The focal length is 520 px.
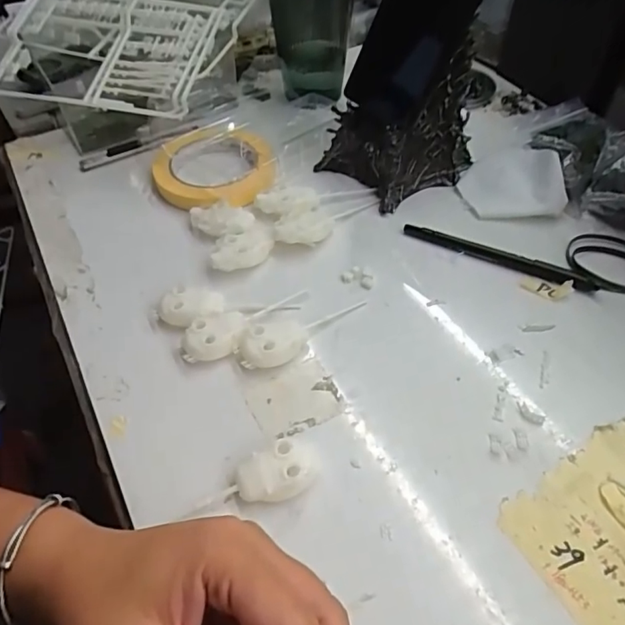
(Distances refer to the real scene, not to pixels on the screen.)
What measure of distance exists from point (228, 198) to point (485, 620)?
1.127 feet

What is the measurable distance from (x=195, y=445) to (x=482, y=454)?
0.168 meters

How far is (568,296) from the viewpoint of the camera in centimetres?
36.8

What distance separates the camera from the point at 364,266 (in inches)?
15.36

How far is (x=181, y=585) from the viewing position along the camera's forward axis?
0.583ft

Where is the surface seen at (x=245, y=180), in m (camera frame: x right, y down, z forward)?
(-0.057, -0.112, 0.440)

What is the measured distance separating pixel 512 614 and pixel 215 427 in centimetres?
18.5

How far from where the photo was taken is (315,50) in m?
0.560

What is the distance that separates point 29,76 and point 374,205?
0.432 metres

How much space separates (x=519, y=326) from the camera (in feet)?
1.167

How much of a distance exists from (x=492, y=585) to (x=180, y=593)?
0.521 feet

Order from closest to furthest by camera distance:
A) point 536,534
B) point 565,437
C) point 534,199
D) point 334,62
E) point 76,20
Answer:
point 536,534
point 565,437
point 534,199
point 76,20
point 334,62

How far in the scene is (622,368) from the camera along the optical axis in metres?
0.332

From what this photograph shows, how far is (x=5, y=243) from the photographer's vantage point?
0.665 metres

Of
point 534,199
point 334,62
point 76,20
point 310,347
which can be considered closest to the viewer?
point 310,347

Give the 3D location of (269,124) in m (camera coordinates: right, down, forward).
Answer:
(-0.042, -0.185, 0.510)

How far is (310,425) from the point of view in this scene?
0.313 meters

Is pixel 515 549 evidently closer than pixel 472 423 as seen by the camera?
Yes

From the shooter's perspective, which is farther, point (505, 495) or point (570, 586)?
point (505, 495)

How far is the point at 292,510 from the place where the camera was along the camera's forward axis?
27.9 centimetres

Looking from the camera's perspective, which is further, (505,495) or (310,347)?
(310,347)

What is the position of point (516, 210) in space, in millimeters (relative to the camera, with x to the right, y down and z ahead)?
(167, -83, 423)

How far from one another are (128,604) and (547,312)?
31.0 cm
